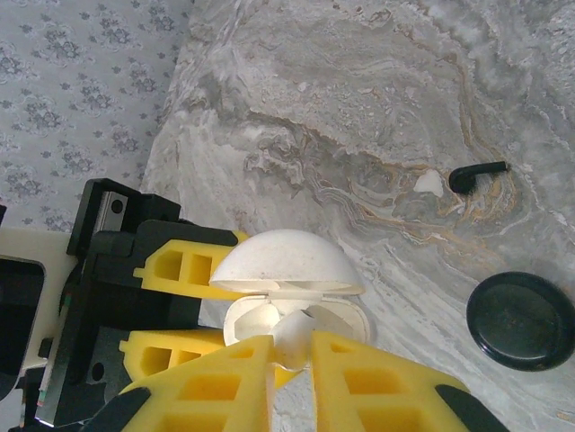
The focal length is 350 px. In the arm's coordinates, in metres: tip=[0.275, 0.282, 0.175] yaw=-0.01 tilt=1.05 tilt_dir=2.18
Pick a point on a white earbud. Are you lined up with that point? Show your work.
White earbud: pixel (298, 336)
Spot straight below the gripper: (292, 349)
Gap right in the image ≈ 0.004 m
Gap up in the image ≈ 0.004 m
Image right, in the arm's axes = (cos(yaw), sin(yaw)) = (cos(-0.01), sin(-0.01)) = (1.000, -0.010)
Image up, in the arm's axes = (-sin(yaw), cos(yaw)) = (0.010, 1.000)
Move = gap right × image right + gap up × image up = 0.004 × (1.000, -0.010) + 0.004 × (0.010, 1.000) = (0.004, 0.004) m
Goal = tip + move = (0.275, 0.282) + (0.004, 0.004) = (0.279, 0.286) m
Distance to move = √(0.004² + 0.004²) = 0.006 m
Lined up (within 0.02 m)? 0.006 < 0.02, so yes
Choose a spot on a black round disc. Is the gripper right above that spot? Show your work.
Black round disc: pixel (520, 319)
Spot straight below the gripper: (292, 349)
Gap right in the image ≈ 0.021 m
Gap up in the image ≈ 0.010 m
Image right, in the arm's axes = (cos(yaw), sin(yaw)) = (cos(-0.01), sin(-0.01)) = (1.000, -0.010)
Image up, in the arm's axes = (-sin(yaw), cos(yaw)) = (0.010, 1.000)
Move = gap right × image right + gap up × image up = 0.021 × (1.000, -0.010) + 0.010 × (0.010, 1.000) = (0.021, 0.010) m
Goal = tip + move = (0.275, 0.282) + (0.021, 0.010) = (0.296, 0.292) m
Distance to move = √(0.021² + 0.010²) = 0.023 m
Lined up (within 0.02 m)? 0.023 ≥ 0.02, so no
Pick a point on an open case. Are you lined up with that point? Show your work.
Open case: pixel (286, 261)
Spot straight below the gripper: (292, 349)
Gap right in the image ≈ 0.003 m
Gap up in the image ≈ 0.023 m
Image right, in the arm's axes = (cos(yaw), sin(yaw)) = (cos(-0.01), sin(-0.01)) = (1.000, -0.010)
Image up, in the arm's axes = (-sin(yaw), cos(yaw)) = (0.010, 1.000)
Move = gap right × image right + gap up × image up = 0.003 × (1.000, -0.010) + 0.023 × (0.010, 1.000) = (0.003, 0.023) m
Goal = tip + move = (0.275, 0.282) + (0.003, 0.023) = (0.278, 0.305) m
Distance to move = √(0.003² + 0.023²) = 0.023 m
Lined up (within 0.02 m)? 0.023 ≥ 0.02, so no
